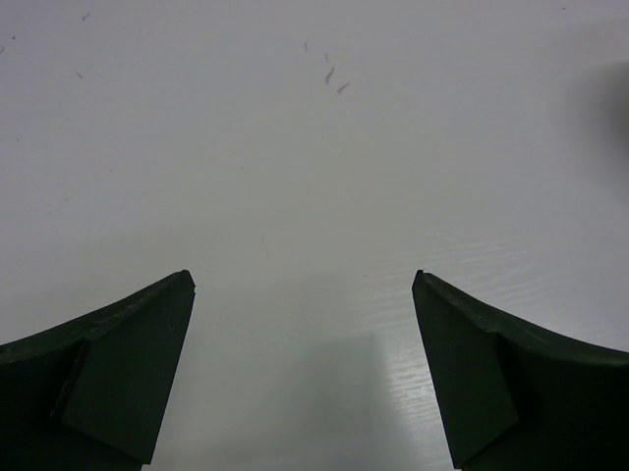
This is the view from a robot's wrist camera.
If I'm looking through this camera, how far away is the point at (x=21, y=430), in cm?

6.5 centimeters

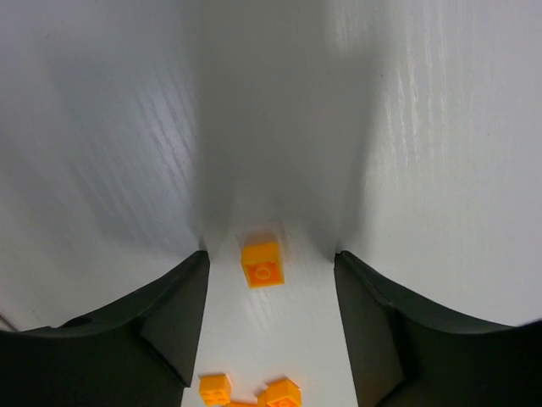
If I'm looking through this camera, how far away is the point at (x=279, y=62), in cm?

10.5 centimeters

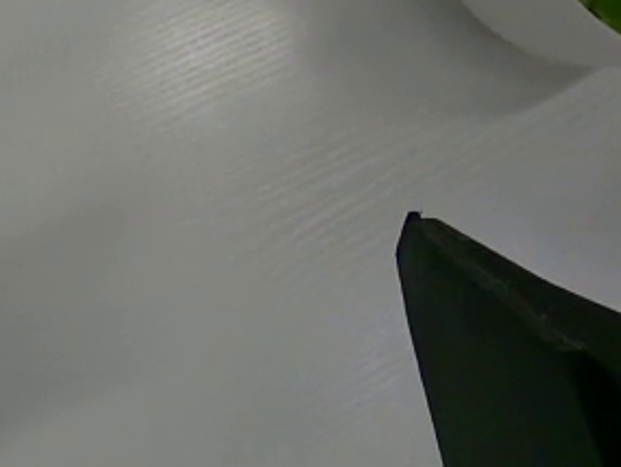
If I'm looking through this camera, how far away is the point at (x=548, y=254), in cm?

40.5 centimeters

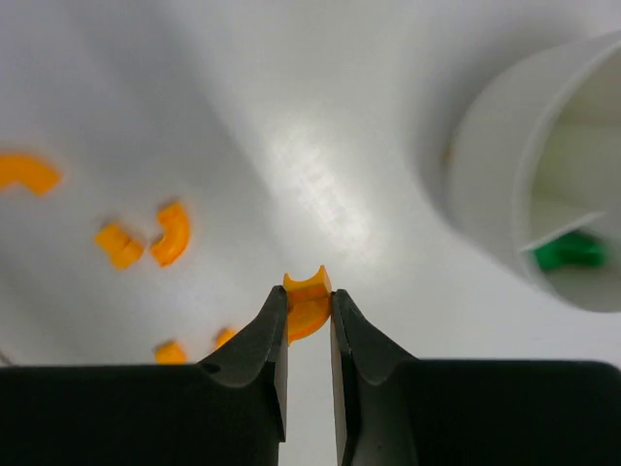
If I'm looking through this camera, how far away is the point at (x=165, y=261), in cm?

24.6 centimeters

